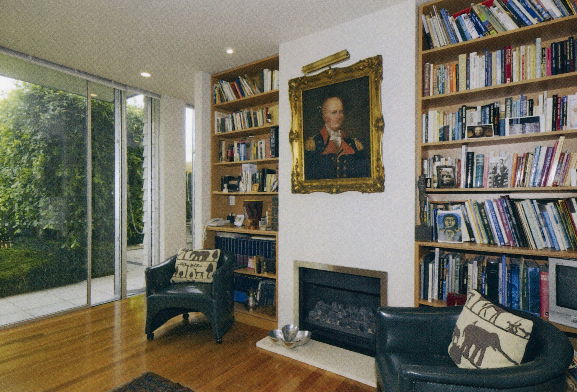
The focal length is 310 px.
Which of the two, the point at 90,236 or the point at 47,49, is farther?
the point at 90,236

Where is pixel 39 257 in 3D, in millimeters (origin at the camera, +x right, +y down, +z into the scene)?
(-2741, 673, 3451)

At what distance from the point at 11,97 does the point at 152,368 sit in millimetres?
3110

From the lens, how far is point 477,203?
7.18 feet

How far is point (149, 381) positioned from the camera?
7.21 feet

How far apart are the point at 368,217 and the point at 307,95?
125 cm

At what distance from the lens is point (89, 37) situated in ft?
9.59

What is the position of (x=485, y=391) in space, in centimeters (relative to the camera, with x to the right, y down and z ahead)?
(75, 75, 121)

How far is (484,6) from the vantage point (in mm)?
2156

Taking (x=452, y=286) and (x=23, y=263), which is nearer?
(x=452, y=286)

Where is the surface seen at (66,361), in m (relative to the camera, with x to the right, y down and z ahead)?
(-1.78, 1.33, 2.51)

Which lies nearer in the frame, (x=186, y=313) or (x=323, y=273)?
(x=323, y=273)

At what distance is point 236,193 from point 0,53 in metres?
2.72

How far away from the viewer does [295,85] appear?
9.77ft

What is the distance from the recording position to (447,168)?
2306 mm

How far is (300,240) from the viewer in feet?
9.73

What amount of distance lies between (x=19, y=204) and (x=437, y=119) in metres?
4.13

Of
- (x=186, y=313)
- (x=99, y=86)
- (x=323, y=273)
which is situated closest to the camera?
(x=323, y=273)

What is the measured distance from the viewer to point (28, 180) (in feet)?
11.0

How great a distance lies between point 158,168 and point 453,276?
4004 mm

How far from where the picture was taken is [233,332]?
3099 millimetres

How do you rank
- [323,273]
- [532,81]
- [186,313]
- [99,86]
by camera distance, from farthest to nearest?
[99,86] > [186,313] > [323,273] > [532,81]

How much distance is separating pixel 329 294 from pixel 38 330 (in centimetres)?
292
